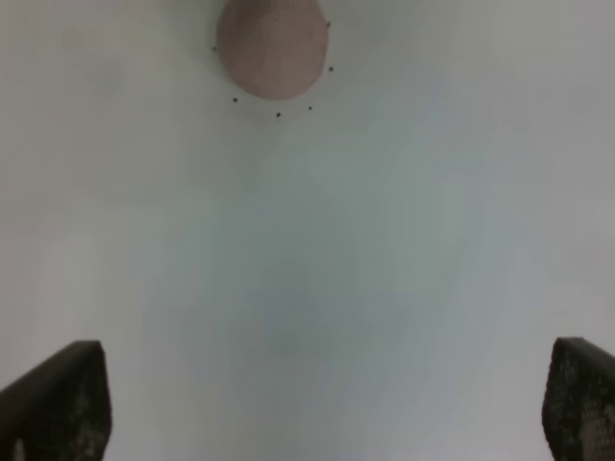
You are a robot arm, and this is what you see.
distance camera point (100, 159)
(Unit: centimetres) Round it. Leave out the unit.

39

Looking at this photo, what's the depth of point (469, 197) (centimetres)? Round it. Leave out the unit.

40

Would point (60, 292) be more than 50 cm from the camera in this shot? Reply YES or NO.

NO

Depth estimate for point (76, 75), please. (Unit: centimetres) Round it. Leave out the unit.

40

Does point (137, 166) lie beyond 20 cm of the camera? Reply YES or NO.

YES

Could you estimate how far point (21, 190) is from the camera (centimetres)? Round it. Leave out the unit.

38

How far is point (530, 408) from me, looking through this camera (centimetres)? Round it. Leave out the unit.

37

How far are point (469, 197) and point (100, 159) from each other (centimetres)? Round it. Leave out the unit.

25

